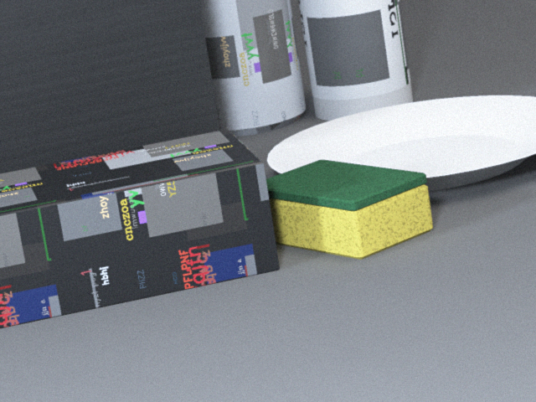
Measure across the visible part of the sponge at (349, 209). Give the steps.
True size ≈ 9.1 cm
Endpoints: (269, 199), (431, 221)
Apparent size = √((431 − 269)² + (221 − 199)²) = 163 px
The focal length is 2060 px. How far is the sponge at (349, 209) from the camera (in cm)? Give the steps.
Depth = focal length × true size / apparent size = 2060 × 9.1 / 163 = 115.0 cm
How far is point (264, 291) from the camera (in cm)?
107.0
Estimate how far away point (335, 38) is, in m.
1.401
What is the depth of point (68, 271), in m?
1.076
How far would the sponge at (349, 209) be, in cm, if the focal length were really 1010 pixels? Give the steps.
Depth = focal length × true size / apparent size = 1010 × 9.1 / 163 = 56.4 cm
